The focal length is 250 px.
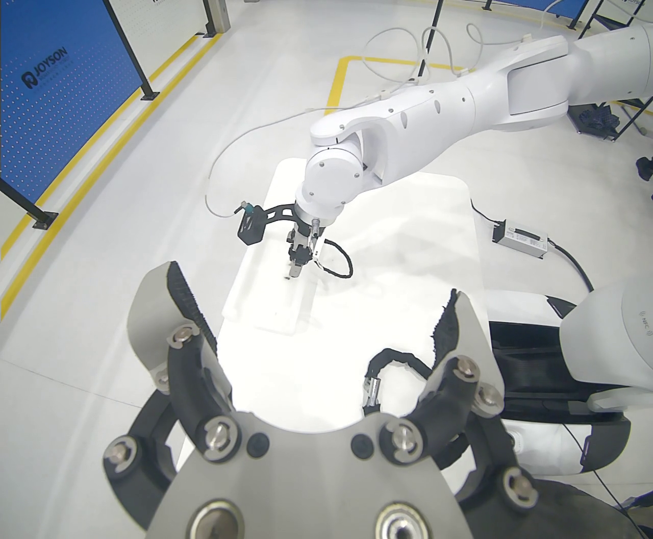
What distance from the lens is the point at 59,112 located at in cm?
150.4

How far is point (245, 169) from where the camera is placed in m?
1.69

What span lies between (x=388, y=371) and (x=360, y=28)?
3.98 m

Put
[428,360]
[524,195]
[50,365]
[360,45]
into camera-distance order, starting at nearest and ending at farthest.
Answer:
1. [428,360]
2. [50,365]
3. [524,195]
4. [360,45]

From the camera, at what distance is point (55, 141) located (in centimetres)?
152.4

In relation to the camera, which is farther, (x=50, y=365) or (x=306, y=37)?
(x=306, y=37)

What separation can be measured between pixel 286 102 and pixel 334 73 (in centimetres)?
67.0

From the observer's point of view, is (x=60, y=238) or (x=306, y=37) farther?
(x=306, y=37)

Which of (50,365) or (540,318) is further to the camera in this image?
(50,365)

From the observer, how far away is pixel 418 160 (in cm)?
32.4

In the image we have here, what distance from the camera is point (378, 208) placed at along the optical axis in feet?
2.29

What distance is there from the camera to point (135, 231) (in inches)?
57.41

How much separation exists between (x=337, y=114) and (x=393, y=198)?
470mm

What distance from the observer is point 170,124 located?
1983mm

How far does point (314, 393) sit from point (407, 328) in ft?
0.80

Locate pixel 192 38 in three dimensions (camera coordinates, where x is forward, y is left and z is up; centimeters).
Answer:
(281.5, 150.1, 293.4)

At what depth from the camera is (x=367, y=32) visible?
2.75 meters

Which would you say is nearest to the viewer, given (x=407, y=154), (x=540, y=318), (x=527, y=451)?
(x=407, y=154)

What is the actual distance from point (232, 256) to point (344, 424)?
3.605ft

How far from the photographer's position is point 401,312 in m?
0.56

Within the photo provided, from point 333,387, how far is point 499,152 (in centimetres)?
220.5

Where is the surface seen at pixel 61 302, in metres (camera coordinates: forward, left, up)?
(1.246, 1.371, -0.155)

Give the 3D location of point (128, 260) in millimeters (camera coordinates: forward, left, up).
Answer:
(1363, 1054, 80)
